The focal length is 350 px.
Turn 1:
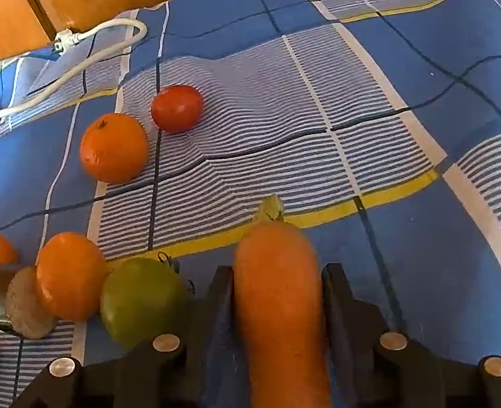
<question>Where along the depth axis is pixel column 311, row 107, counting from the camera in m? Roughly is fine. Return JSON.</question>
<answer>{"value_m": 0.18}</answer>
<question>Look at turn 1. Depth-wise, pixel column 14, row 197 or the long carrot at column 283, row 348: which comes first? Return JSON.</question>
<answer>{"value": "long carrot at column 283, row 348"}</answer>
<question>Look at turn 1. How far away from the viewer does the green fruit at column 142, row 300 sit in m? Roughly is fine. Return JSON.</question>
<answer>{"value_m": 0.11}</answer>
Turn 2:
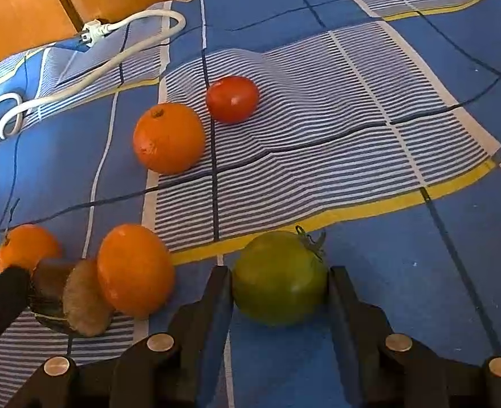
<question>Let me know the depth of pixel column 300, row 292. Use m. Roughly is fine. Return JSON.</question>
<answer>{"value_m": 0.10}</answer>
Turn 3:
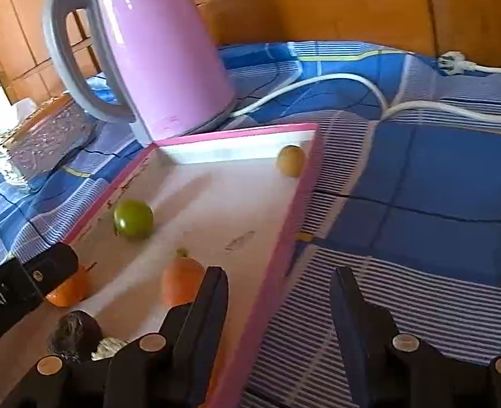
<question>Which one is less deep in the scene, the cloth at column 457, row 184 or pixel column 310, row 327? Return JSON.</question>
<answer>{"value": "pixel column 310, row 327"}</answer>
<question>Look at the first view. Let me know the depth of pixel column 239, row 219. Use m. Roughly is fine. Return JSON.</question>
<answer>{"value_m": 0.15}</answer>
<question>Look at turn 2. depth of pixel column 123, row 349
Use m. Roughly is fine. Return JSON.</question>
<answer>{"value_m": 0.14}</answer>
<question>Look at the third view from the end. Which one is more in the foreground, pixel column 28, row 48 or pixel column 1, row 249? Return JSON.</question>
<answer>{"value": "pixel column 1, row 249"}</answer>
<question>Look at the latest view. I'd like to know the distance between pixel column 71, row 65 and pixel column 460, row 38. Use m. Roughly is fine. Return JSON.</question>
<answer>{"value_m": 0.46}</answer>
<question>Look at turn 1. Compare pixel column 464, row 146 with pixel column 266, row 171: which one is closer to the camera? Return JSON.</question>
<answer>{"value": "pixel column 464, row 146"}</answer>
